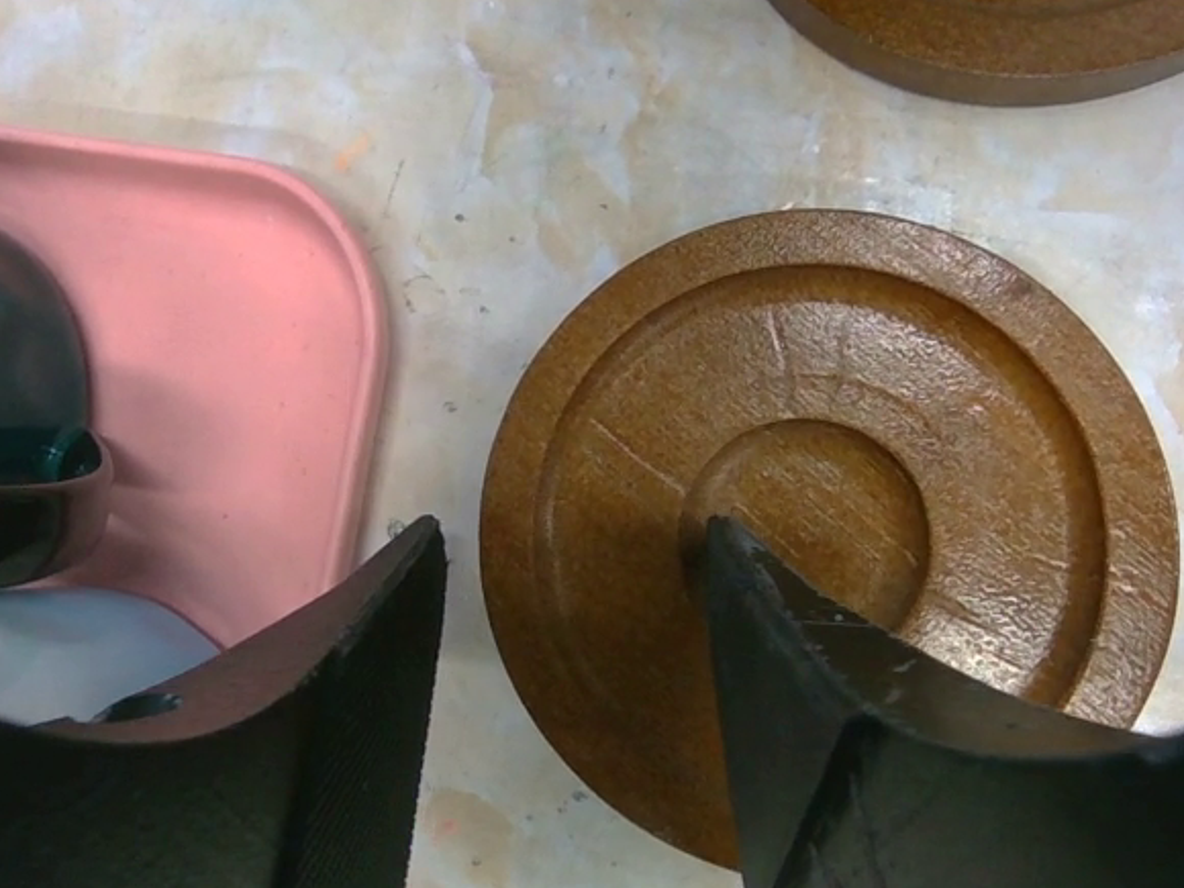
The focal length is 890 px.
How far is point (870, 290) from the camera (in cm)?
14.2
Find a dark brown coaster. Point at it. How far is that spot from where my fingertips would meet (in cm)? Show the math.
Where the fingertips would meet: at (574, 541), depth ≈ 14.9 cm
Dark brown coaster: at (821, 376), depth ≈ 14.5 cm
Forward = object depth - fingertip depth = 14.5 - 14.9 = -0.4 cm
Right of the fingertips ≈ 4.1 cm
Down from the fingertips ≈ -2.8 cm
Straight-line distance = √(forward² + right² + down²) = √((-0.4)² + 4.1² + (-2.8)²) = 5.0 cm
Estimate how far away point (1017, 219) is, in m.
0.147
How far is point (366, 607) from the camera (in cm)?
10.2
